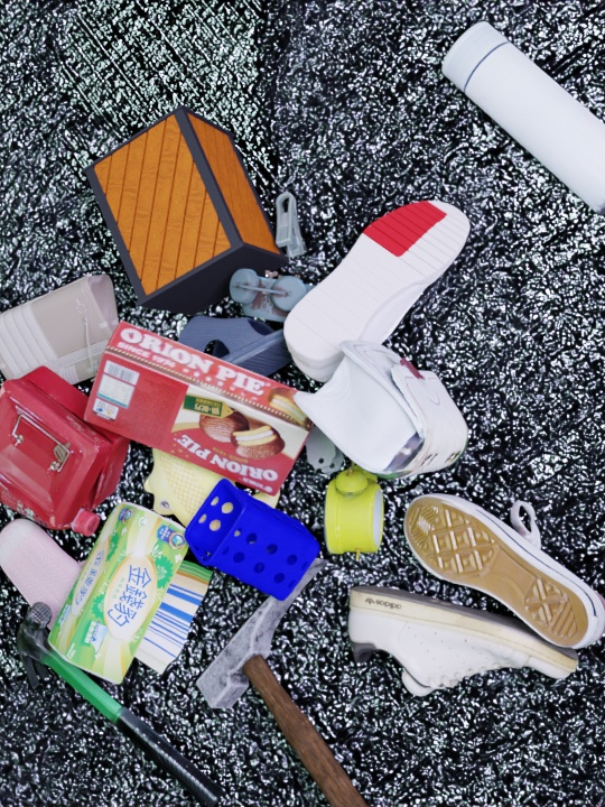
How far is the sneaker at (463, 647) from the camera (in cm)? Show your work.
Edge pixels: (349, 609), (577, 667)
True size across the view ≈ 24.6 cm
Apparent size = √((577 - 349)² + (667 - 609)²) = 235 px
Focal length ≈ 1030 px
Distance from the camera = focal length · true size / apparent size = 1030 · 24.6 / 235 = 107.8 cm
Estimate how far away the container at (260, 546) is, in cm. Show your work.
Edge pixels: (196, 512), (304, 574)
True size across the view ≈ 13.9 cm
Apparent size = √((304 - 196)² + (574 - 512)²) = 125 px
Distance from the camera = focal length · true size / apparent size = 1030 · 13.9 / 125 = 114.5 cm
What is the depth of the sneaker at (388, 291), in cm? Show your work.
Edge pixels: (450, 203), (300, 368)
True size across the view ≈ 24.0 cm
Apparent size = √((450 - 300)² + (368 - 203)²) = 223 px
Distance from the camera = focal length · true size / apparent size = 1030 · 24.0 / 223 = 110.9 cm
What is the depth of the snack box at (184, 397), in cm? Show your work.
Edge pixels: (98, 368), (301, 449)
True size across the view ≈ 24.0 cm
Apparent size = √((301 - 98)² + (449 - 368)²) = 219 px
Distance from the camera = focal length · true size / apparent size = 1030 · 24.0 / 219 = 112.9 cm
